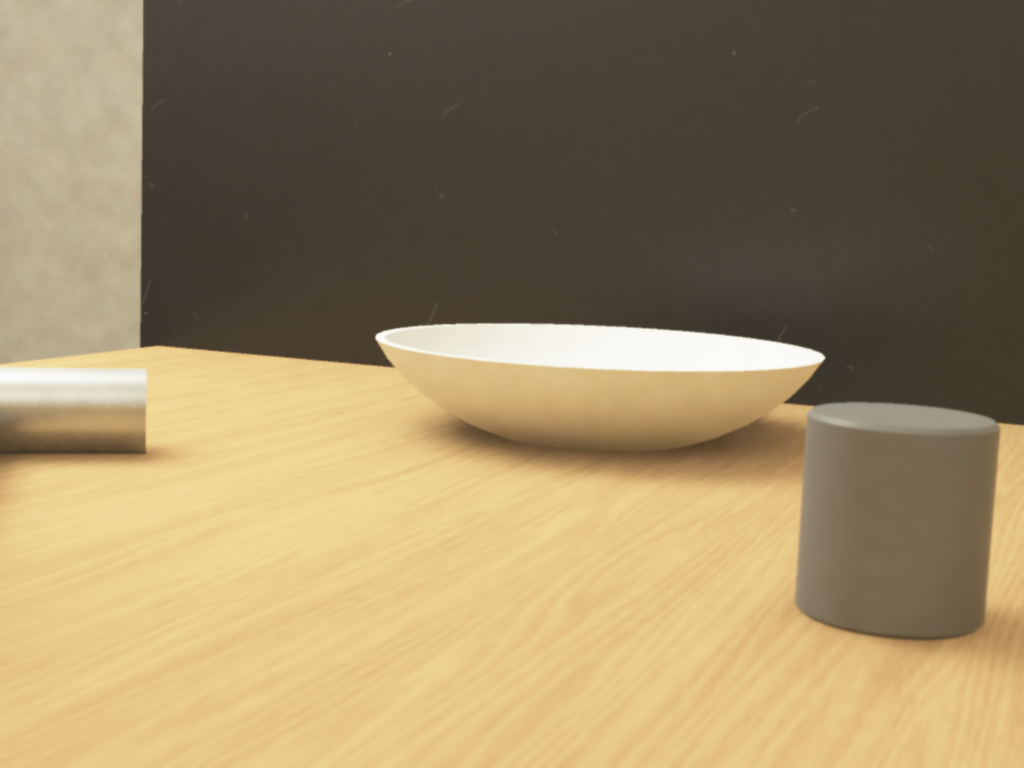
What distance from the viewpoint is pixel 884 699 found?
0.253 metres

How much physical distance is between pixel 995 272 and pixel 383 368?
292 mm

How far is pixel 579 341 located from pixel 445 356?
145 millimetres

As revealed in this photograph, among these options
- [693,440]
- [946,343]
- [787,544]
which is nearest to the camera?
[787,544]

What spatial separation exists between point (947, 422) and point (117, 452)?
0.877ft

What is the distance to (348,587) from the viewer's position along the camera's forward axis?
1.022ft

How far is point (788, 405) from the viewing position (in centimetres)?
64.1

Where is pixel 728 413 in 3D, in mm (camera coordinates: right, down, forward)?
(72, 10, 481)

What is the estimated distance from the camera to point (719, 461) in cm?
48.9

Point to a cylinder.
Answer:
(896, 519)

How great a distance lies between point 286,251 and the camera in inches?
29.21

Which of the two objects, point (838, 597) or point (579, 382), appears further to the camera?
point (579, 382)

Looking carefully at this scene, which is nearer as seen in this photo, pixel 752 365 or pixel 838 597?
pixel 838 597

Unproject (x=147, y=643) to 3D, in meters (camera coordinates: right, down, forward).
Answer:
(-0.067, 0.048, 0.267)

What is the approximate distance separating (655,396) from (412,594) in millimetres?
172

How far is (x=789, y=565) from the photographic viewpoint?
1.139 feet

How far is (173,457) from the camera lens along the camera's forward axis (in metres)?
0.455

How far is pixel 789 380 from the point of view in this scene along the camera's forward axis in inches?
19.16
